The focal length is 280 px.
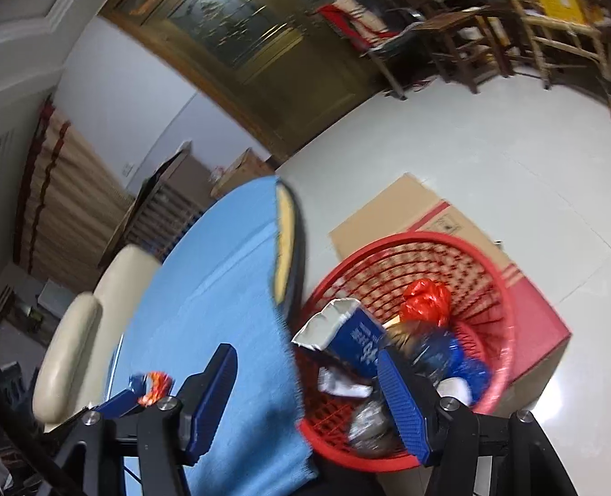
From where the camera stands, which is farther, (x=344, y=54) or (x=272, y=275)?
(x=344, y=54)

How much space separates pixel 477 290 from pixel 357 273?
0.141 m

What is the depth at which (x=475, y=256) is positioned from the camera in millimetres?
215

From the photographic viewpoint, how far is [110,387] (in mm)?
606

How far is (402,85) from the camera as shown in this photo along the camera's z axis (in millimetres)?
1938

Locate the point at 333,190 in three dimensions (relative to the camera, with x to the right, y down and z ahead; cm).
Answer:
(16.9, -35.0, 165.5)

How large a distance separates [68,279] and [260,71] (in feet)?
12.300

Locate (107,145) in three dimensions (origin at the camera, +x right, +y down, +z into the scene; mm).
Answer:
(-2051, -1134, 2217)

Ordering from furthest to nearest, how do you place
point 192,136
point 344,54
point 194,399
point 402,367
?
1. point 192,136
2. point 344,54
3. point 402,367
4. point 194,399

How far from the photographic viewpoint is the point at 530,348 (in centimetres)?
21.9

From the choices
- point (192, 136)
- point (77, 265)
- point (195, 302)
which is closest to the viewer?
point (195, 302)

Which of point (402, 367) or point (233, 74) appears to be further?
point (233, 74)

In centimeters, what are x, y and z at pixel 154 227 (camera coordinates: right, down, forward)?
(-132.5, -20.4, 218.4)

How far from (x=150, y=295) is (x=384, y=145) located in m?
1.497

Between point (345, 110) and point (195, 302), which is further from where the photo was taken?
point (345, 110)

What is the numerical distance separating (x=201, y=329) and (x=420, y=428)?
0.385 metres

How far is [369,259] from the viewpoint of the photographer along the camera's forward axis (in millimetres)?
316

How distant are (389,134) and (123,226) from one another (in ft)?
7.440

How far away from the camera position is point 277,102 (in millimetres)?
2294

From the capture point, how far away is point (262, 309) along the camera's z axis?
1.002ft

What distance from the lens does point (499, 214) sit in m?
0.792

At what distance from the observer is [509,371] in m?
0.142

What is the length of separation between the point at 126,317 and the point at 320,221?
1.088 meters
